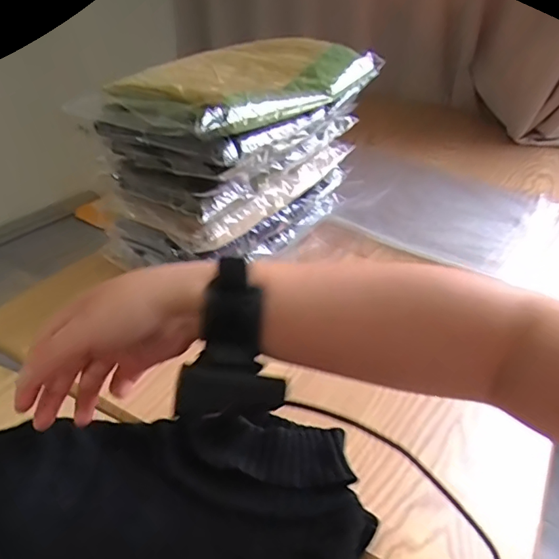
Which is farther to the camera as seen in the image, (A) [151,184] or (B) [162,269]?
(A) [151,184]

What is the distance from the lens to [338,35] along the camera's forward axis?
4.385 ft

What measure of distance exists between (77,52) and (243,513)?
167.8cm

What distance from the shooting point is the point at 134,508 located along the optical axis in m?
0.38

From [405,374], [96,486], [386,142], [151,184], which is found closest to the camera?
[405,374]

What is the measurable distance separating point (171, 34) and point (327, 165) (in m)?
1.18

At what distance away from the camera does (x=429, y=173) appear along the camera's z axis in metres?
1.01

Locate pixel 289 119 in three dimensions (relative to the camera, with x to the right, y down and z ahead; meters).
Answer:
(0.010, -0.163, 0.506)

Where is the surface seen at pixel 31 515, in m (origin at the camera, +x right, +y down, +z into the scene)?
(-0.189, 0.180, 0.379)

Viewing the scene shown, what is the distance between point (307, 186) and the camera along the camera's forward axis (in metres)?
0.64

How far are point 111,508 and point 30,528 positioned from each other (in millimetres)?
58

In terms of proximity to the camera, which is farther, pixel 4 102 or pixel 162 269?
pixel 4 102

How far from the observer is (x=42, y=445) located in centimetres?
42.7

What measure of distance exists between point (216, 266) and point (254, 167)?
25.2 centimetres

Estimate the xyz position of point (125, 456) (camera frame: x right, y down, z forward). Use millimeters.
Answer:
(-130, 149, 418)

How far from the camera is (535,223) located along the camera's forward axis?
878 millimetres

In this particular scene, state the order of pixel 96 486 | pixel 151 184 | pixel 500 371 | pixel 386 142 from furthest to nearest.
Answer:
pixel 386 142
pixel 151 184
pixel 96 486
pixel 500 371

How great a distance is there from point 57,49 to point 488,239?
1.51 meters

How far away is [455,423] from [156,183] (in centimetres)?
38.8

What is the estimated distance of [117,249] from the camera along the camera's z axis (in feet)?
2.17

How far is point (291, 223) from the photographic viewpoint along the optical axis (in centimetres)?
63.8

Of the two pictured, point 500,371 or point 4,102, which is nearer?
point 500,371

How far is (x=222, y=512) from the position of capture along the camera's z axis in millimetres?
384
